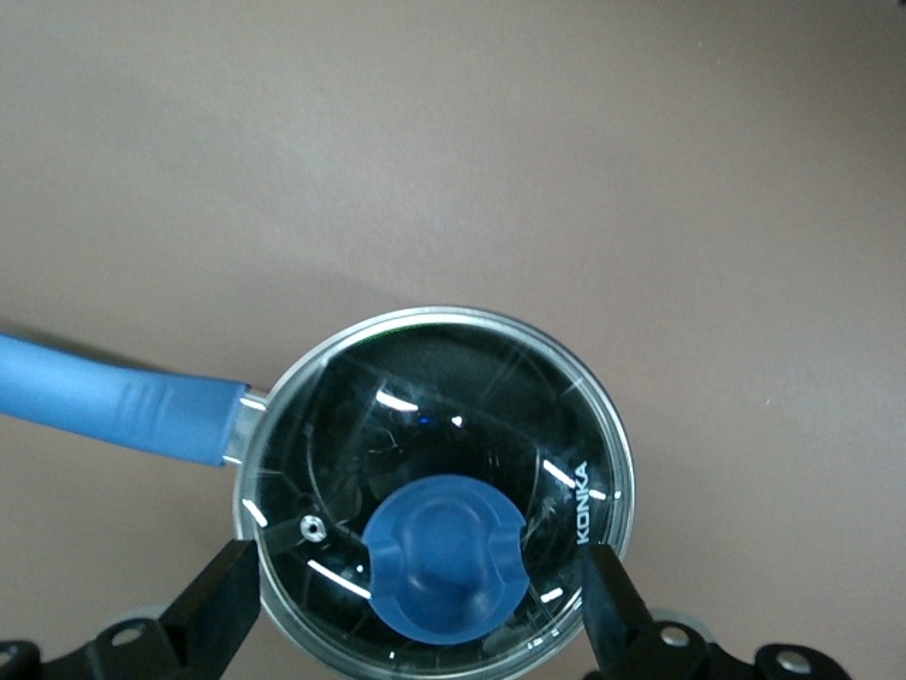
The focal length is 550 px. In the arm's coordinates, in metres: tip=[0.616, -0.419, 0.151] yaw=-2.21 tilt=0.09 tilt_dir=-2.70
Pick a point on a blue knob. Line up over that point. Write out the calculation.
Blue knob: at (442, 539)
Where the gripper would land: (421, 517)
Gap right in the picture: about 0.007 m
Gap up in the picture: about -0.008 m
Picture right, in the arm's axes = (cos(yaw), sin(yaw)) = (cos(-2.21), sin(-2.21)) = (-0.597, -0.803)
Picture up, in the arm's axes = (-sin(yaw), cos(yaw)) = (0.803, -0.597)
Move = gap right * picture right + gap up * picture up = 0.007 * (-0.597, -0.803) + (-0.008) * (0.803, -0.597) = (-0.011, -0.001) m
New position = tip + move = (0.616, -0.419) + (-0.011, -0.001) = (0.605, -0.420) m
Distance to move = sqrt((-0.011)^2 + (-0.001)^2) = 0.011 m
Already lined up (within 0.02 m)? 0.011 < 0.02, so yes
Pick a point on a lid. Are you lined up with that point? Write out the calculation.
Lid: at (429, 397)
Where the gripper would land: (421, 517)
Gap right in the picture: about 0.006 m
Gap up in the picture: about 0.031 m
Picture right, in the arm's axes = (cos(yaw), sin(yaw)) = (cos(-2.21), sin(-2.21)) = (-0.597, -0.803)
Picture up, in the arm's axes = (-sin(yaw), cos(yaw)) = (0.803, -0.597)
Move = gap right * picture right + gap up * picture up = 0.006 * (-0.597, -0.803) + 0.031 * (0.803, -0.597) = (0.021, -0.023) m
New position = tip + move = (0.616, -0.419) + (0.021, -0.023) = (0.637, -0.442) m
Distance to move = sqrt(0.021^2 + (-0.023)^2) = 0.031 m
Lined up (within 0.02 m)? 0.031 >= 0.02, so no
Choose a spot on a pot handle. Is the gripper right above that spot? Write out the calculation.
Pot handle: at (167, 414)
Where the gripper would land: (421, 517)
Gap right in the picture: about -0.104 m
Gap up in the picture: about 0.027 m
Picture right, in the arm's axes = (cos(yaw), sin(yaw)) = (cos(-2.21), sin(-2.21)) = (-0.597, -0.803)
Picture up, in the arm's axes = (-sin(yaw), cos(yaw)) = (0.803, -0.597)
Move = gap right * picture right + gap up * picture up = -0.104 * (-0.597, -0.803) + 0.027 * (0.803, -0.597) = (0.084, 0.067) m
New position = tip + move = (0.616, -0.419) + (0.084, 0.067) = (0.700, -0.352) m
Distance to move = sqrt(0.084^2 + 0.067^2) = 0.107 m
Lined up (within 0.02 m)? 0.107 >= 0.02, so no
